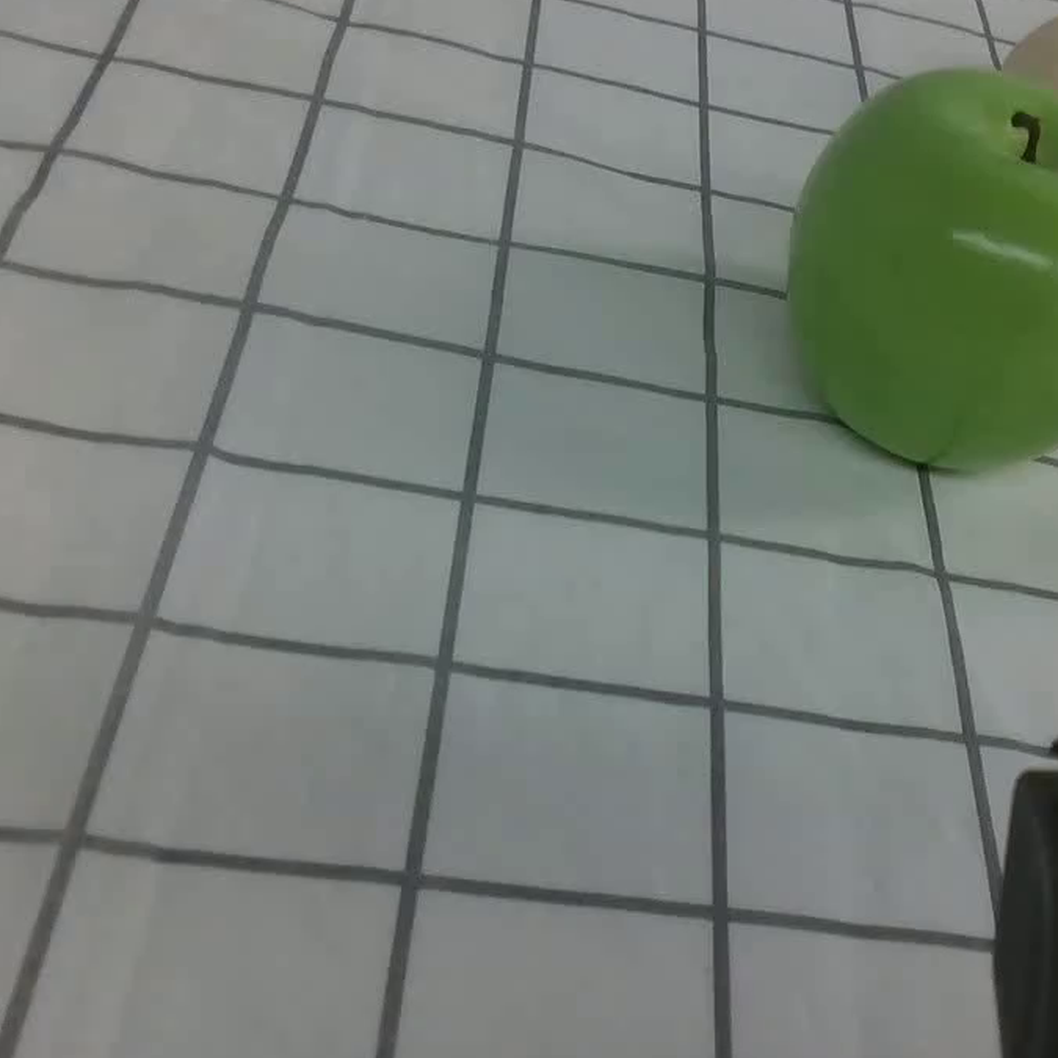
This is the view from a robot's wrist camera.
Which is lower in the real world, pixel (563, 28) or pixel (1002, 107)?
Pixel (563, 28) is lower.
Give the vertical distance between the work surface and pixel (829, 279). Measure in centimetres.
It's 3.8 centimeters up.
